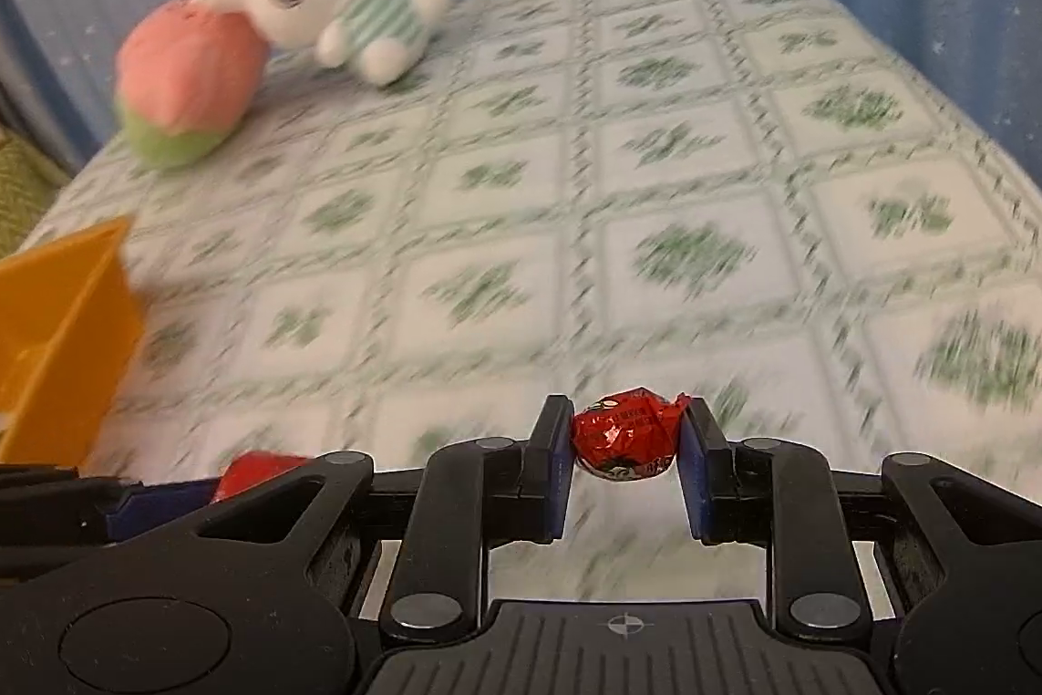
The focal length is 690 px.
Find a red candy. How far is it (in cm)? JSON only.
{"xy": [624, 437], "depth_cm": 13.1}
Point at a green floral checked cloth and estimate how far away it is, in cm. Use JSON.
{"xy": [659, 169], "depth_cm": 35.1}
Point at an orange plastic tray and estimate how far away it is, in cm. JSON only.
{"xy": [61, 378], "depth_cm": 25.9}
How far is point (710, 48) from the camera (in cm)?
44.5
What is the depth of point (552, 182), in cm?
36.1
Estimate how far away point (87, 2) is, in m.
0.890
